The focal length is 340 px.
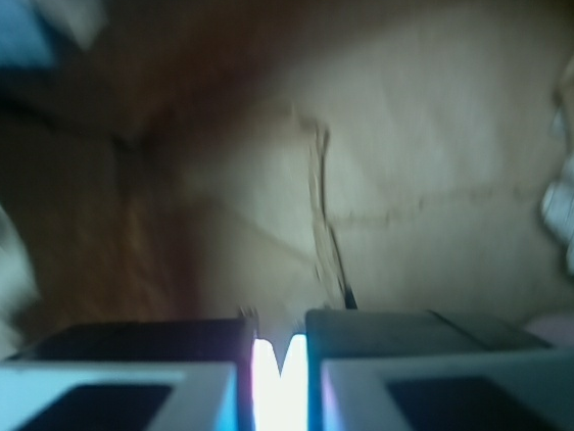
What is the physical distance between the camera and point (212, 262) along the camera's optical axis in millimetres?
177

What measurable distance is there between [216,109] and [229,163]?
0.030 metres

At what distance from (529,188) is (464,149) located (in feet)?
0.102

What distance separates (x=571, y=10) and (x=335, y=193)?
0.131 m

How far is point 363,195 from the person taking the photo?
158 mm

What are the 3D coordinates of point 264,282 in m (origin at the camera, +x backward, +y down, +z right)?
(-0.170, 0.034, -0.012)

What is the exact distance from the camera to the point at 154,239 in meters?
0.181

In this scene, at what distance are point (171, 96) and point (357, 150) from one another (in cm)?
10.0

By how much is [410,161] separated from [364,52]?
0.055 metres

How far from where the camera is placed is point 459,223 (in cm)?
14.8

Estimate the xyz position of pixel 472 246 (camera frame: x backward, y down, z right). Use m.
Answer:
(-0.146, 0.013, 0.080)

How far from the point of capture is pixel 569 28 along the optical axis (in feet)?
0.441

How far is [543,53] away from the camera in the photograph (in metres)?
0.137

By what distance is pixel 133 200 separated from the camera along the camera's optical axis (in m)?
0.178

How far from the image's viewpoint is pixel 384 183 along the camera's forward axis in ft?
0.510

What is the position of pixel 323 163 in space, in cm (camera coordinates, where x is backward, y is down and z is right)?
(-16.2, -2.5, 1.7)

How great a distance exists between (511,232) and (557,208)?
0.066 ft

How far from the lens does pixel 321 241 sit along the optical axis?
0.534 ft
